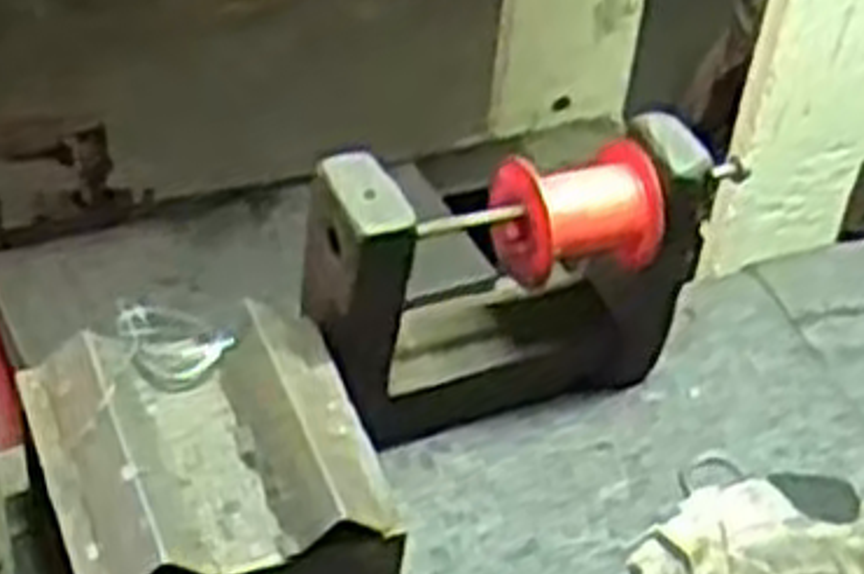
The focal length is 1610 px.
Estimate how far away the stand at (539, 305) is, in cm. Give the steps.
Edge pixels: (307, 231), (744, 173)
True size ≈ 18.6 cm
Apparent size = √((744 - 307)² + (231 - 173)²) = 441 px
Depth = focal length × true size / apparent size = 1610 × 18.6 / 441 = 67.9 cm
